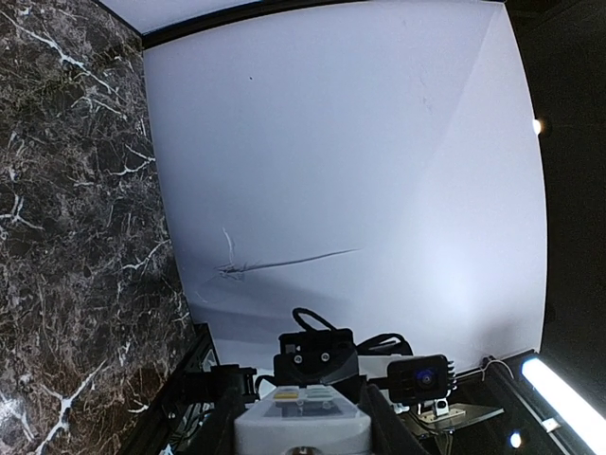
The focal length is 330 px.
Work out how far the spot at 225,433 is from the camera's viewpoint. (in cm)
6.9

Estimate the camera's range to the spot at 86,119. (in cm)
40.8

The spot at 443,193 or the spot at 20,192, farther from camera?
spot at 443,193

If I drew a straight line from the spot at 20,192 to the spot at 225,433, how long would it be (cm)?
36.4

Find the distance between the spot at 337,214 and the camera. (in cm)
71.9

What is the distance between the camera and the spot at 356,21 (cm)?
65.0

